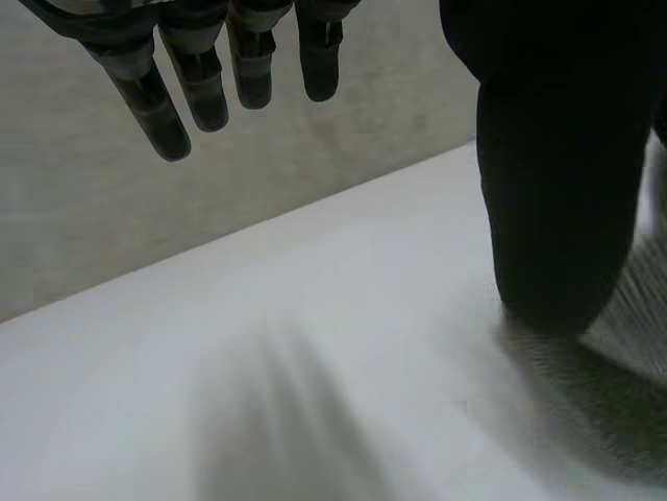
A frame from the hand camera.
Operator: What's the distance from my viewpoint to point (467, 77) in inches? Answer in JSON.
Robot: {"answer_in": 29.2}
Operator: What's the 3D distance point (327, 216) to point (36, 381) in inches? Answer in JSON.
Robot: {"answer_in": 15.8}
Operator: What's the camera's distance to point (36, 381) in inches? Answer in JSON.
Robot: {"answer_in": 15.5}
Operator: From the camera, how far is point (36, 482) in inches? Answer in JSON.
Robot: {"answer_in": 10.5}
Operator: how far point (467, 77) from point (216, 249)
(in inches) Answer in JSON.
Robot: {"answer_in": 21.2}
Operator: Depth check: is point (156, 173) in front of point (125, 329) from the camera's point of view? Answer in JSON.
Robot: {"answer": false}
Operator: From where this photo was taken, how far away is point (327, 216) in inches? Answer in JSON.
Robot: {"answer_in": 24.4}
